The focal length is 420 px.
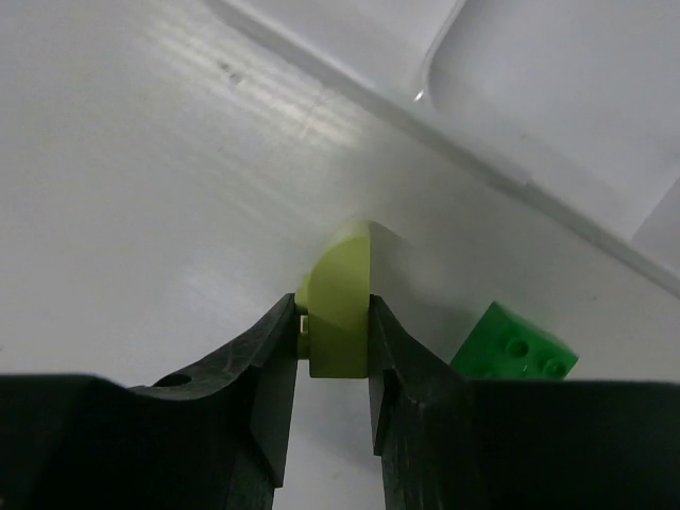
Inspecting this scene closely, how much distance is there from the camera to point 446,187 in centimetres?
15.8

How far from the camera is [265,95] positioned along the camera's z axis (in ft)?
0.504

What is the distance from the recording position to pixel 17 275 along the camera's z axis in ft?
0.570

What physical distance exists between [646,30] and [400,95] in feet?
0.281

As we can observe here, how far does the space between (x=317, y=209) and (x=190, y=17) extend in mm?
83

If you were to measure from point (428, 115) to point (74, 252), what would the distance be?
15.1 centimetres

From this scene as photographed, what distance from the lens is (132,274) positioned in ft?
0.562

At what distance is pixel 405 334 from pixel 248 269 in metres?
0.085

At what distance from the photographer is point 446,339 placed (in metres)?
0.171

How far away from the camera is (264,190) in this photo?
16.1cm

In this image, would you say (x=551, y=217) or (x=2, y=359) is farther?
(x=2, y=359)

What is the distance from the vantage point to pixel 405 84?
149mm

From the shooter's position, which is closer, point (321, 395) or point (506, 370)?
point (506, 370)

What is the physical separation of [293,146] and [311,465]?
0.140 meters

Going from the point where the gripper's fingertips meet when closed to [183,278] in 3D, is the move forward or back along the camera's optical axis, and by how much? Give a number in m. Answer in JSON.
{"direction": "forward", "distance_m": 0.021}

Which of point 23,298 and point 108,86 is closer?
point 108,86

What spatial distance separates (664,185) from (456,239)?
0.255 ft

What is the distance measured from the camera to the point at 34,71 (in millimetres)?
155

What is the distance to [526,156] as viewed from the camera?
0.152 meters

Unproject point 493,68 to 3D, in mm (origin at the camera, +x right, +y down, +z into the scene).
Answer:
(50, -64, 145)

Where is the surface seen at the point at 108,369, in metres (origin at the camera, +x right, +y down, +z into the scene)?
(-0.106, 0.051, 0.181)

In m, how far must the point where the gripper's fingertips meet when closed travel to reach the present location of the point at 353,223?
0.033

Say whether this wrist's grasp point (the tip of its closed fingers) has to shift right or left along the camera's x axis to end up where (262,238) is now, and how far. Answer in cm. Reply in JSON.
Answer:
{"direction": "left", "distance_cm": 2.8}

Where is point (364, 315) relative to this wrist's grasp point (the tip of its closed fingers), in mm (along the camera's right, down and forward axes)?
(11, 1, -16)

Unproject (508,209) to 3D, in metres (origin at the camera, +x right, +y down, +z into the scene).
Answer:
(0.061, -0.016, 0.159)
